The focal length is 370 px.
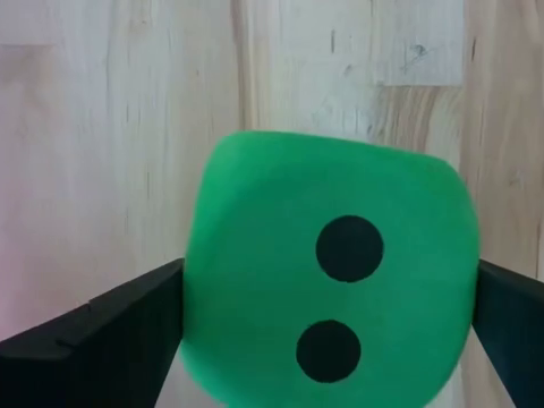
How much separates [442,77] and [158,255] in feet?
0.495

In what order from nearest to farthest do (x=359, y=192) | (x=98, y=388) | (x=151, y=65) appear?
(x=98, y=388) → (x=359, y=192) → (x=151, y=65)

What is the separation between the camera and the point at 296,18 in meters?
0.157

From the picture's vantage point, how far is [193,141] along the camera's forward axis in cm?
16.3

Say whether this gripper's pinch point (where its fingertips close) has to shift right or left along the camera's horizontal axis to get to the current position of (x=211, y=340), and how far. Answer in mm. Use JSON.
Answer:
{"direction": "left", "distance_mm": 32}

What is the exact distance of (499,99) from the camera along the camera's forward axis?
16.0 centimetres

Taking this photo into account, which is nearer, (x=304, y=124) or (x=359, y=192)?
(x=359, y=192)

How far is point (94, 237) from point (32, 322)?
0.050m

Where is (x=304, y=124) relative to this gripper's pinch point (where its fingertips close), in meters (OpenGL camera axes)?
(-0.003, 0.055, -0.053)

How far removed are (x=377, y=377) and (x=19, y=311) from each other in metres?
0.164

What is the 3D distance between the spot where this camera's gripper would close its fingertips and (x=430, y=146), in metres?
0.090

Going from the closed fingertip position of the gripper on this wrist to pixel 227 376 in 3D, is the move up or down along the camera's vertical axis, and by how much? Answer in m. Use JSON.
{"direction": "down", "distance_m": 0.023}

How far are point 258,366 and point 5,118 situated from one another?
0.499 ft

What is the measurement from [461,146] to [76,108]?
17.1 centimetres

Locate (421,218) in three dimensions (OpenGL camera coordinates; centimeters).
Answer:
(3.6, -0.3, -8.7)

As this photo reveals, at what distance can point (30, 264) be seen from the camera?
0.170 m

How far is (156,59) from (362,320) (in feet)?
0.442

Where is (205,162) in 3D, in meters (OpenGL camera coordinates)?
(-0.029, 0.018, -0.164)

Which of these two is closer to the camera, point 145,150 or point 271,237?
point 271,237

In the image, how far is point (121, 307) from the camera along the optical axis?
0.245 ft

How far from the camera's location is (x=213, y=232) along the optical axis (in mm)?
90

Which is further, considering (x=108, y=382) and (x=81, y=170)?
(x=81, y=170)

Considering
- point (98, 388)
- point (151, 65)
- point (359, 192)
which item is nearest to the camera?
point (98, 388)

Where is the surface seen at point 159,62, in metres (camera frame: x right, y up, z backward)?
(-0.048, 0.060, -0.160)

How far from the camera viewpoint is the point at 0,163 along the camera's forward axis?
0.541ft

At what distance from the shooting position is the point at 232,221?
0.089 meters

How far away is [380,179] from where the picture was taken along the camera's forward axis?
0.088m
